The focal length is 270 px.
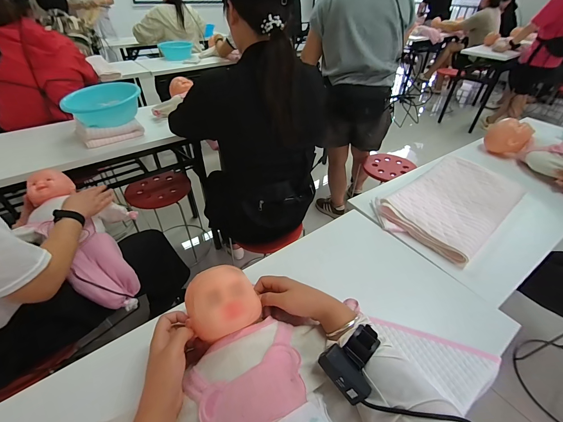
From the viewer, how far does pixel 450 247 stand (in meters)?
0.586

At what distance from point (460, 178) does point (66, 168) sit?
48.09 inches

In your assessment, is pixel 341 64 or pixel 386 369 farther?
pixel 341 64

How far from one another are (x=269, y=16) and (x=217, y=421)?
2.638 ft

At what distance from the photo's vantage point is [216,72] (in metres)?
0.720

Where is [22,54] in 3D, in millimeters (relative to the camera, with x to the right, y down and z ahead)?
(-1058, -638, 1086)

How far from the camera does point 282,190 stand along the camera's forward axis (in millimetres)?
842

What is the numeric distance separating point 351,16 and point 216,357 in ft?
4.228

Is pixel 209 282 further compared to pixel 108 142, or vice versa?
pixel 108 142

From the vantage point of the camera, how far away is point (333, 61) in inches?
46.86

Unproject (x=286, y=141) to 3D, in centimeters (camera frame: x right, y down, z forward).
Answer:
(1.4, -20.2, 77.2)

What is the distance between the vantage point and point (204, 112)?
0.799 m

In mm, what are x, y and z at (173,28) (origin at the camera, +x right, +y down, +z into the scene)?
(-897, -1508, 2198)

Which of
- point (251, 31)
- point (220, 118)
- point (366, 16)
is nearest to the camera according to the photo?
point (251, 31)

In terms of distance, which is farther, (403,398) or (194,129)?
(194,129)

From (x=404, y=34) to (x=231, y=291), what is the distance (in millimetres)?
1292

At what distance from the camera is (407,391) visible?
1.085 feet

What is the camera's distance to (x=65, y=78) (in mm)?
1199

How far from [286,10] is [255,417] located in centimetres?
83.2

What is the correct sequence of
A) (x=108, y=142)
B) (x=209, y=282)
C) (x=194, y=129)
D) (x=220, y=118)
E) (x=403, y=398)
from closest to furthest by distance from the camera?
(x=403, y=398) → (x=209, y=282) → (x=220, y=118) → (x=194, y=129) → (x=108, y=142)

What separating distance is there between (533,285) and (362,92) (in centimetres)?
96.4

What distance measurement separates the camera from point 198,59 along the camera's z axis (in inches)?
77.36

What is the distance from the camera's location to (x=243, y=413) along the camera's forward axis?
0.312 m
